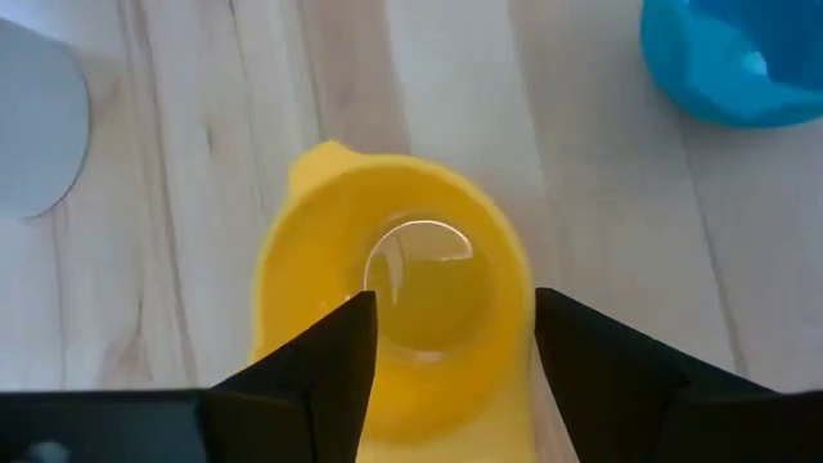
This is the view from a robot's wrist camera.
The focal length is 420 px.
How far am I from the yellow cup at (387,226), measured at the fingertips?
Approximately 4.7 cm
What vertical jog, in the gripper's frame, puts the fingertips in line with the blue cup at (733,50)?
Up by 6.4 cm
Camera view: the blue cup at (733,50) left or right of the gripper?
Right
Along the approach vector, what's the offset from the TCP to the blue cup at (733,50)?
Approximately 2.2 cm
